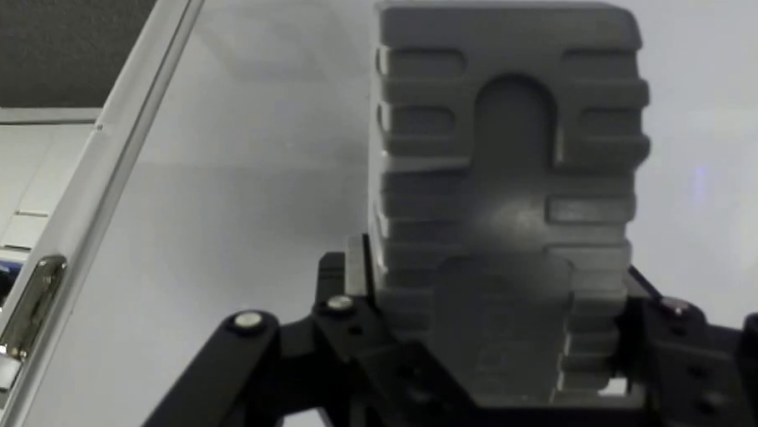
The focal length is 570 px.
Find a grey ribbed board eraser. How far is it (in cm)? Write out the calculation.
Pixel: (511, 143)
Endpoints: (370, 200), (635, 205)
Apparent size = sqrt((635 - 370)**2 + (205 - 200)**2) = 265 px
Physical size ~ 5.7 cm
Depth = focal length * physical size / apparent size = 570 * 5.7 / 265 = 12.3 cm
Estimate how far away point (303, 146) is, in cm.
47.6
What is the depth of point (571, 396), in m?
0.14
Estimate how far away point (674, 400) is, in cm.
8.8
